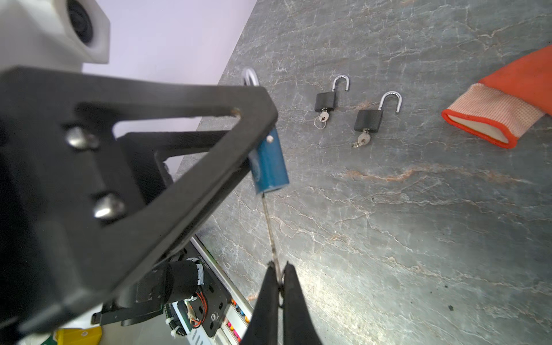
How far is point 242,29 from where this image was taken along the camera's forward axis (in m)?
0.566

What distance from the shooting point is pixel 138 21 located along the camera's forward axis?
0.427 meters

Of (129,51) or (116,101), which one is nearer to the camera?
(116,101)

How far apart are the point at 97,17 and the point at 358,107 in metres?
0.294

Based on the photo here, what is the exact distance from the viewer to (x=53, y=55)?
0.090 m

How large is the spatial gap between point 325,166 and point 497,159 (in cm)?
18.5

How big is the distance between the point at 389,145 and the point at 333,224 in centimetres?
12.7

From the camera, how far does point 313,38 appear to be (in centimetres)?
39.0

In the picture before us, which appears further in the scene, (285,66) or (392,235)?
(285,66)

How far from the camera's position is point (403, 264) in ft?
0.717

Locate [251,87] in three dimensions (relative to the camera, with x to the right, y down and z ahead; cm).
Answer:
(-1.1, -3.1, 8.1)

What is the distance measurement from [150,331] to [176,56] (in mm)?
602

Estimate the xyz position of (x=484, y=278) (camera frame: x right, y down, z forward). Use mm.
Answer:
(194, 100, 183)

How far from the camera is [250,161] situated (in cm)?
8.7

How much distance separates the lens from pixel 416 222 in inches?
8.74

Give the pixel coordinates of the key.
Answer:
(270, 227)

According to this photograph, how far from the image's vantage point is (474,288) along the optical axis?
0.185 meters

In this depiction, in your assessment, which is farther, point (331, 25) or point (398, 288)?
point (331, 25)
